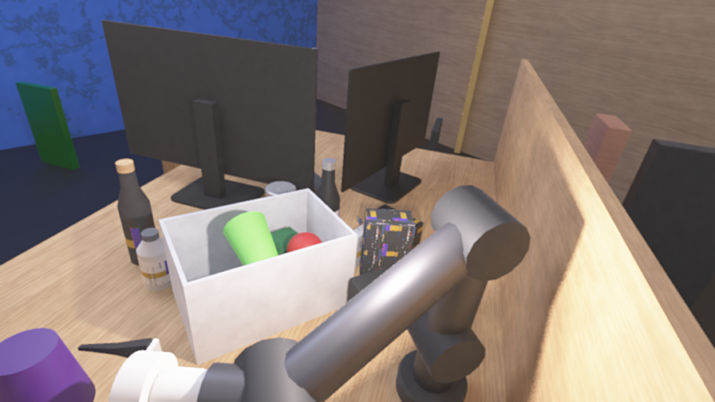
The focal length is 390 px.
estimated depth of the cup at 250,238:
2.2 ft
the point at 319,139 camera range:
5.2 ft
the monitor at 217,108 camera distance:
3.3 ft
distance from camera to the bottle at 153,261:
2.5 ft
